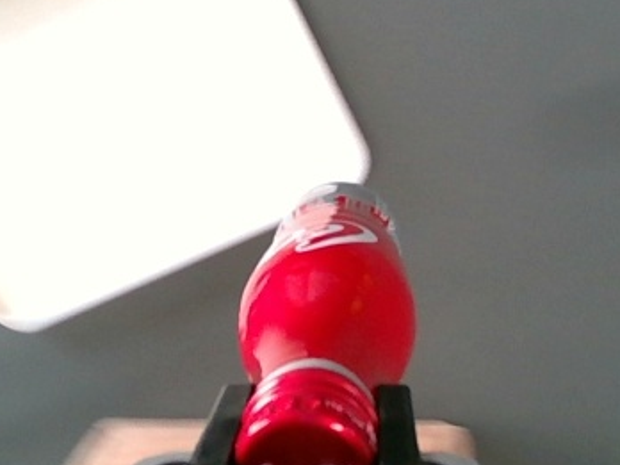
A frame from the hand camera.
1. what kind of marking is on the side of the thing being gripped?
white curvy lettering
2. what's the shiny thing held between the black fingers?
a red bottle
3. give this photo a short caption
gripper holding a bottle near a white surface
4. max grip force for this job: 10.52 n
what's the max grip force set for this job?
the max grip force is 10.52 n.
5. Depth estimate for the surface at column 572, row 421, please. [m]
~0.611 meters
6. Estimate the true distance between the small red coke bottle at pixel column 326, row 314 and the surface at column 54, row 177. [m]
~0.470 meters
